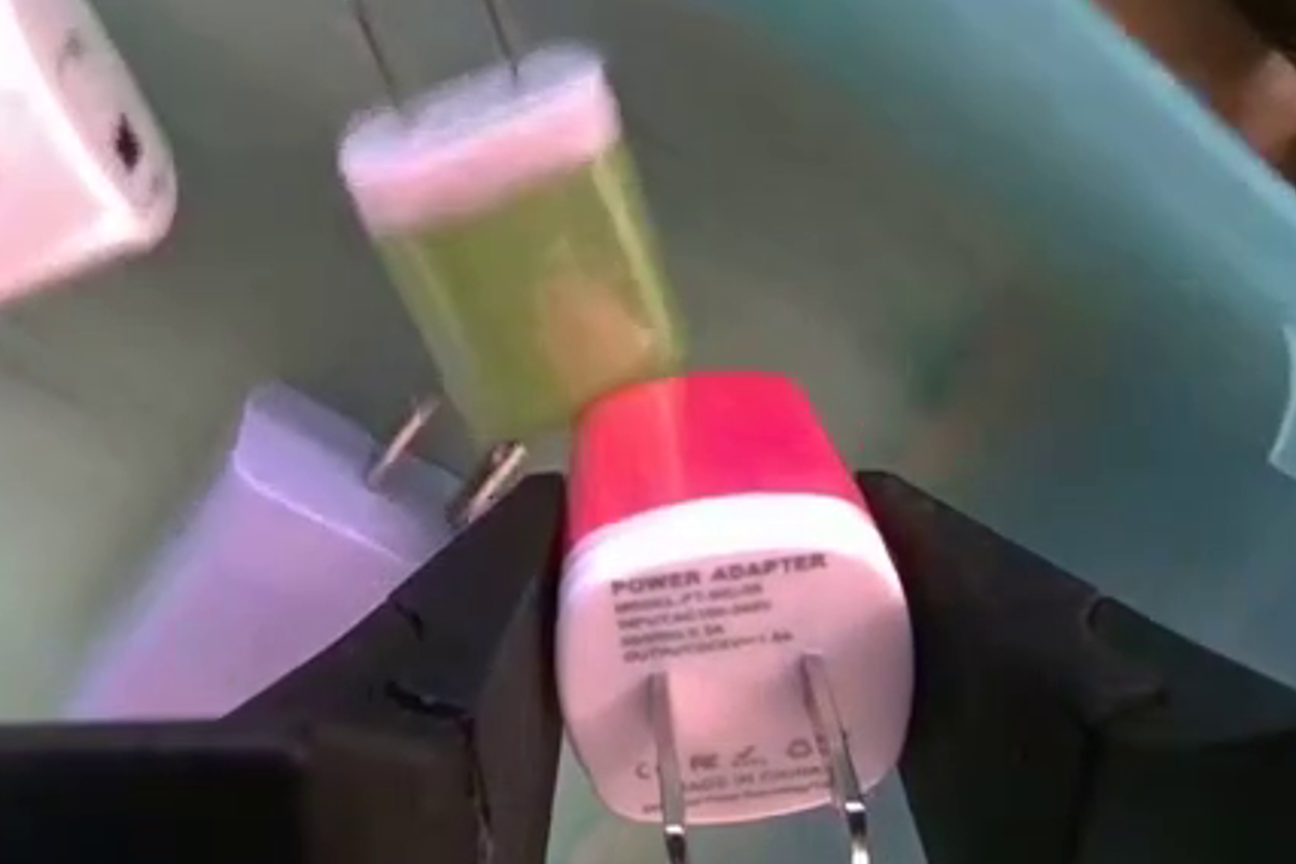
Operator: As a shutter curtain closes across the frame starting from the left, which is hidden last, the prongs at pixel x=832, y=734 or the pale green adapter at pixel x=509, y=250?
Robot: the prongs
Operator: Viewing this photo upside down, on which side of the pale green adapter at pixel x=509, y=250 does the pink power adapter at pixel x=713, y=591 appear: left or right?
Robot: left
